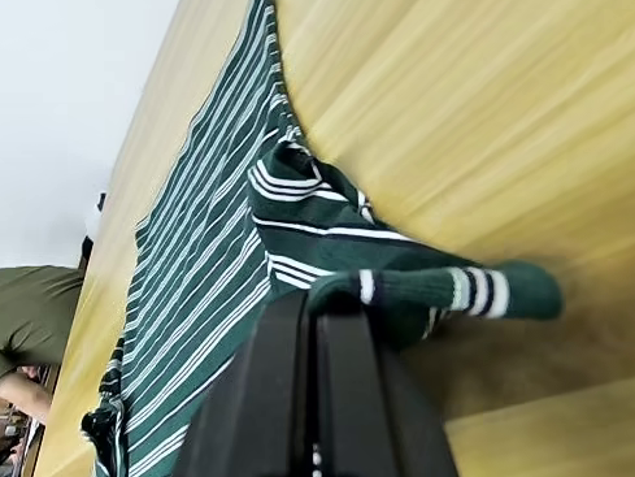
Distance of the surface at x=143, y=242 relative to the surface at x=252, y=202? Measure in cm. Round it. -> 32
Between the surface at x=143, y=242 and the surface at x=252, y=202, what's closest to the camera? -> surface at x=252, y=202
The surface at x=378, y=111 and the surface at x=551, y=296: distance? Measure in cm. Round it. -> 9
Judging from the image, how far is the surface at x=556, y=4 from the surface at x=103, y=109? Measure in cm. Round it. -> 116
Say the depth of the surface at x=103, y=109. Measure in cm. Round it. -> 104
